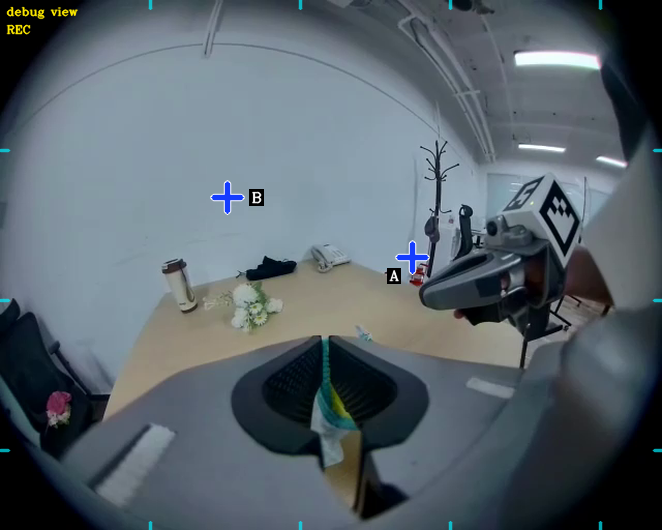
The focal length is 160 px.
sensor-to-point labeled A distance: 1656mm
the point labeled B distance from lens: 625mm
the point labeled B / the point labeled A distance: 1779mm
